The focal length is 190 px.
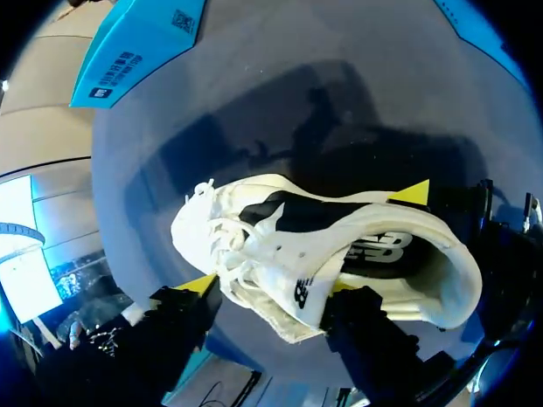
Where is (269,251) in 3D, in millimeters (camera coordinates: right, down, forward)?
(-1, 27, 104)

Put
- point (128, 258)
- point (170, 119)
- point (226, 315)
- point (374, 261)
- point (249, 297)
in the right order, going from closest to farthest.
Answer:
point (249, 297) → point (374, 261) → point (170, 119) → point (226, 315) → point (128, 258)

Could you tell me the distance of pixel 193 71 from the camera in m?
0.203

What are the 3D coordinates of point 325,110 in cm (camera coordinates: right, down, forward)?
(5.4, -9.2, 16.1)

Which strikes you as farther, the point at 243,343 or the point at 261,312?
the point at 243,343

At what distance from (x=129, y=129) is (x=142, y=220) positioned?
0.197m

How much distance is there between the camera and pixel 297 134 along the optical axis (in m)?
0.176

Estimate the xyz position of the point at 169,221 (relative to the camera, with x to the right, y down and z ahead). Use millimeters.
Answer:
(-168, 29, 271)

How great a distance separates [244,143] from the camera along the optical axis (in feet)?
0.650

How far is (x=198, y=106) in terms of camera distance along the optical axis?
0.692 feet

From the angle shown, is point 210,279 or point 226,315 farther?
point 226,315

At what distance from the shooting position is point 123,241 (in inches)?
14.88

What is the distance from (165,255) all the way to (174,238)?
0.487ft

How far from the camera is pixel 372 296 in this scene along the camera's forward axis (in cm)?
6.6

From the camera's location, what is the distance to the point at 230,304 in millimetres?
258

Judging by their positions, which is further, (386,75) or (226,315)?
(226,315)

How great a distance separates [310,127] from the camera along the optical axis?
17.0 cm

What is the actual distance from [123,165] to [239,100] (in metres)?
0.317

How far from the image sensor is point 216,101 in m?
0.200

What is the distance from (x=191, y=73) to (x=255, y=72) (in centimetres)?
11.1

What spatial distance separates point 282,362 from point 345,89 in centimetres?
43.2

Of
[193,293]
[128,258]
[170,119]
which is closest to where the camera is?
[193,293]

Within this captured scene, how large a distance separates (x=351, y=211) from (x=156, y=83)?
1.199ft
